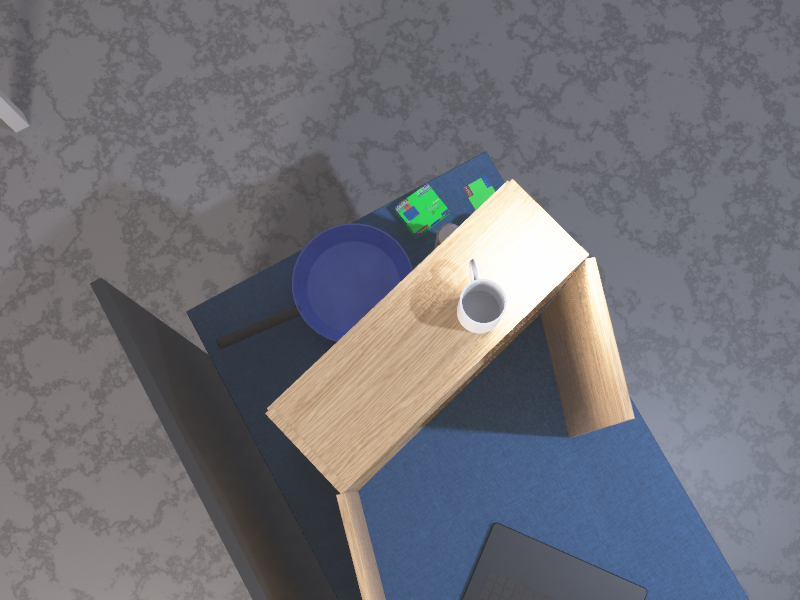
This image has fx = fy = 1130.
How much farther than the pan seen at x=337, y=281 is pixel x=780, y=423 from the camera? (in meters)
~0.70 m

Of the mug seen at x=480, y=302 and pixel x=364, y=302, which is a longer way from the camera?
pixel x=364, y=302

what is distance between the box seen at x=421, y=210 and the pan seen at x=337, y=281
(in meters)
~0.22 m

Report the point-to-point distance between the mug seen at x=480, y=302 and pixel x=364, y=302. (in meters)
~0.59 m

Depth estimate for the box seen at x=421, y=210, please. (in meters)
~2.24 m

